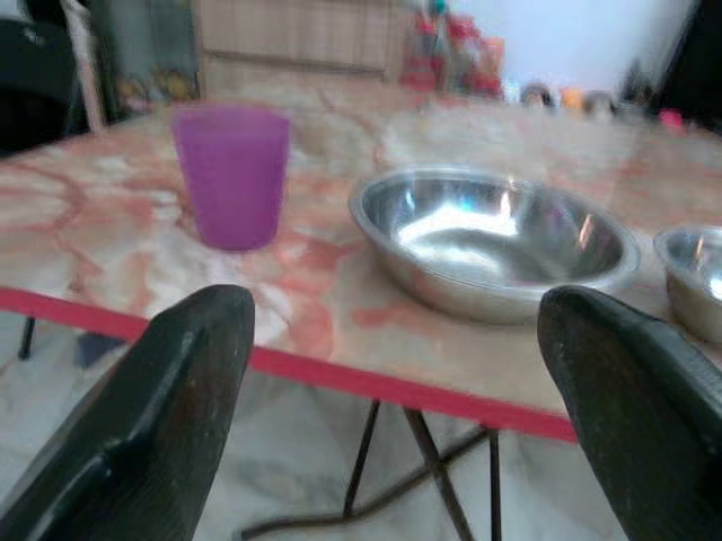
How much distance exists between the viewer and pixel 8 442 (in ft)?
2.955

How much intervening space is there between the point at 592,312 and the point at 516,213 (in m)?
0.264

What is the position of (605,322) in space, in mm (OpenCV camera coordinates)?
(40, 9, 77)

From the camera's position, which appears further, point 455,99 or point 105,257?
point 455,99

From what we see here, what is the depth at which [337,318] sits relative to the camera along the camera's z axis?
25.9 centimetres

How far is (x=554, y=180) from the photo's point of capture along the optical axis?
521 millimetres

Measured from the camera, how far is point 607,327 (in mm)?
77

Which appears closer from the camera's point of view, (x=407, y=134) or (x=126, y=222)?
(x=126, y=222)

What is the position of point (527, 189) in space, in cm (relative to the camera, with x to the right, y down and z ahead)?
(11.7, -5.7, 33.1)

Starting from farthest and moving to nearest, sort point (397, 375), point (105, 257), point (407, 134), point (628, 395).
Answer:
1. point (407, 134)
2. point (105, 257)
3. point (397, 375)
4. point (628, 395)

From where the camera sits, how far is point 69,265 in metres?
0.283

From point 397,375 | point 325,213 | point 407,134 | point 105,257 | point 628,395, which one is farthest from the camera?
point 407,134

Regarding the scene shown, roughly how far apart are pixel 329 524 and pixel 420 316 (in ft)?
2.205

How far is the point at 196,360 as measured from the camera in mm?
68

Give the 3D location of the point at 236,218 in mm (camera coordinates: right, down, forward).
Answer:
(-82, -32, 293)

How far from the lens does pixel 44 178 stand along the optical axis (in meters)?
0.381

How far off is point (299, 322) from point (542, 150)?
1.666 ft

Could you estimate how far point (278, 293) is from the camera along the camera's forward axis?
0.273m

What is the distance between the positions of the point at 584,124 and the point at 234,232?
0.762m

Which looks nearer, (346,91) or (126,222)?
(126,222)

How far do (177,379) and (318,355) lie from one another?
0.175 meters

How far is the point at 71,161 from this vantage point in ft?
1.359

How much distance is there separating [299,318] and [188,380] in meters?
0.192
